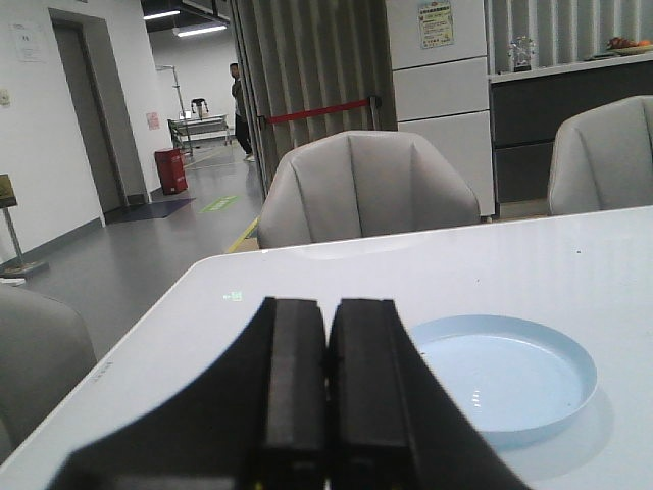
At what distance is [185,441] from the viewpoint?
6.8 cm

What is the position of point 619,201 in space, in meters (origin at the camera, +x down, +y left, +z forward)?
(-0.042, -0.593, 1.024)

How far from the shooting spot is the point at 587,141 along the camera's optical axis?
1037 millimetres

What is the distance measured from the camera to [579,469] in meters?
0.345

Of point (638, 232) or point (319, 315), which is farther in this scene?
point (638, 232)

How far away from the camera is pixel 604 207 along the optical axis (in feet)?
3.342

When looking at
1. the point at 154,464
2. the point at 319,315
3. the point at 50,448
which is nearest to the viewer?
the point at 154,464

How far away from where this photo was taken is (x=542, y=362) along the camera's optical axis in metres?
0.471

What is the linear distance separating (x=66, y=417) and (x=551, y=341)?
0.483 meters

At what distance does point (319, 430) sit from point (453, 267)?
68.2cm

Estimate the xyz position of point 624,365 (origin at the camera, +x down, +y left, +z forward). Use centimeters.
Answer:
(12.7, -26.4, 44.8)

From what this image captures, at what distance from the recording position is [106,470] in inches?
2.39

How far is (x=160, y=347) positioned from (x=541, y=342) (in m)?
0.437

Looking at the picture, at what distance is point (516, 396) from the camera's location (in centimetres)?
42.8

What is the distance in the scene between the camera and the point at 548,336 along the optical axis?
0.492 m

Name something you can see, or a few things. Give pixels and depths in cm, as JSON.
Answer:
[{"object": "shallow round pale-blue plate", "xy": [510, 373], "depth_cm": 46.2}]

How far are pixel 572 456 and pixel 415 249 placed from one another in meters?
0.492

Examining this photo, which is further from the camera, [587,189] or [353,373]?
[587,189]
